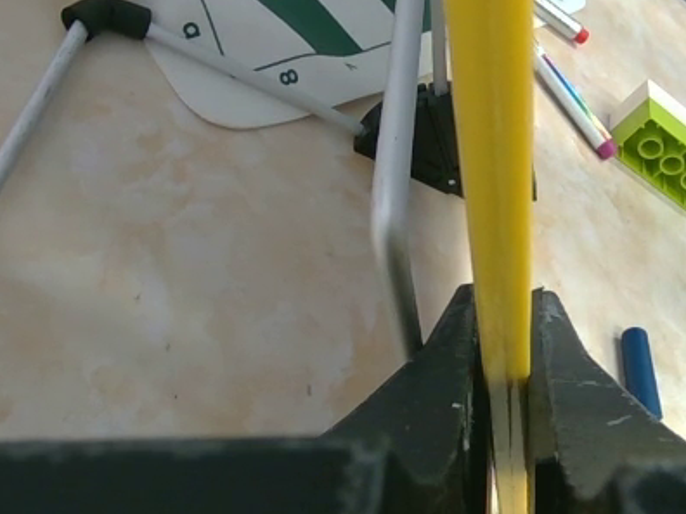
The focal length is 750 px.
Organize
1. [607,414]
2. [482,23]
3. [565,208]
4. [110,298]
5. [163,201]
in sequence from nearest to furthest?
[482,23], [607,414], [110,298], [163,201], [565,208]

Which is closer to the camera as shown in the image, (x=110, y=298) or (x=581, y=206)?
(x=110, y=298)

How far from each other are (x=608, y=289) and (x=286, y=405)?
167 mm

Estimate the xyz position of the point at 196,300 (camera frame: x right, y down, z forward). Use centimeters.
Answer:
(-3.8, 1.1, 21.5)

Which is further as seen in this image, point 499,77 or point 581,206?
point 581,206

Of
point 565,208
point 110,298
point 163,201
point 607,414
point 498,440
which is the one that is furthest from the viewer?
point 565,208

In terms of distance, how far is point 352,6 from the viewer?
32.0cm

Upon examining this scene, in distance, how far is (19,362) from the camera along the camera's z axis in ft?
0.609

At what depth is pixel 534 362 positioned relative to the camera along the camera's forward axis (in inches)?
4.10

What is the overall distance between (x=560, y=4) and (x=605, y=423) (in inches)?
16.70

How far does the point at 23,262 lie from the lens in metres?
0.199

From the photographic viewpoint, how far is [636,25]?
0.504 m

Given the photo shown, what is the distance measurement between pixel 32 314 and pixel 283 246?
0.072 metres

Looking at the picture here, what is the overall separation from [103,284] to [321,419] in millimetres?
130

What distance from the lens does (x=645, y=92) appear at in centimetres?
37.9

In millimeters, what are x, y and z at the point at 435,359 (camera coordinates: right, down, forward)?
(13, 14, 105)

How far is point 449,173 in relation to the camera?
0.292 metres

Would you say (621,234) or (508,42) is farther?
(621,234)

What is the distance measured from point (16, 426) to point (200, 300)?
0.054 metres

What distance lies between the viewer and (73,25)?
0.799 feet

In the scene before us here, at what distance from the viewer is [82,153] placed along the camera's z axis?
0.223m

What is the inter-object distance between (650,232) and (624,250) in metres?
0.030

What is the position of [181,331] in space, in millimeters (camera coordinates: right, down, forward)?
(-40, 19, 208)
